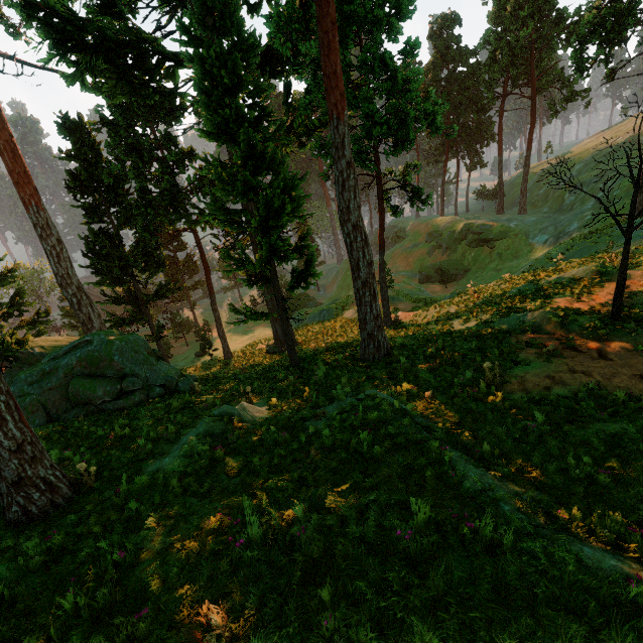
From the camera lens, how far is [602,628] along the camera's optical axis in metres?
2.73

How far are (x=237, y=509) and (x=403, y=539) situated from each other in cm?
249

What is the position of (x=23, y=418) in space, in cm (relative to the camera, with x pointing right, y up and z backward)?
(-572, -187, -619)

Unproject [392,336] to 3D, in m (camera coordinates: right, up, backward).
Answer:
(4.52, -0.94, -20.51)

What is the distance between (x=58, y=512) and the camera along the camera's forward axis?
248 inches

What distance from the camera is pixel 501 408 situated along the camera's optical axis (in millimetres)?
7642

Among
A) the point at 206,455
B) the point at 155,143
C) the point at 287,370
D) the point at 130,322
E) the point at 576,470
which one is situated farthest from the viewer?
the point at 130,322

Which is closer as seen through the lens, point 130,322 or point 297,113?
point 297,113

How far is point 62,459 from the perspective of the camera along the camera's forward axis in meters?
8.88

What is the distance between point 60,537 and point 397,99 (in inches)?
864

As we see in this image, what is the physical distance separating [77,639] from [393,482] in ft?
13.6

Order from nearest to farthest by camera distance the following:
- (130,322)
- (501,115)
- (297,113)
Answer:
(297,113)
(130,322)
(501,115)

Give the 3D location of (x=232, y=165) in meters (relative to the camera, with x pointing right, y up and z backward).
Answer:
(-3.68, 6.41, -13.30)

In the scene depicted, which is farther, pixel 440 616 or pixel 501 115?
pixel 501 115

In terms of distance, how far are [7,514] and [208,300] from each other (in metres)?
77.5

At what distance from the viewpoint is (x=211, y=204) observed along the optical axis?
1321 cm

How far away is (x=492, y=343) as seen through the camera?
11.6m

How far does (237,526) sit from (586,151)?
74949 millimetres

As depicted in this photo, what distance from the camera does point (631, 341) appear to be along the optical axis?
9.53 m

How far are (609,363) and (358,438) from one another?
25.7 feet

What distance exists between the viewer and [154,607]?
3.73m

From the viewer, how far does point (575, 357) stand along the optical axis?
9.51 m

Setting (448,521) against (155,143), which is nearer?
(448,521)
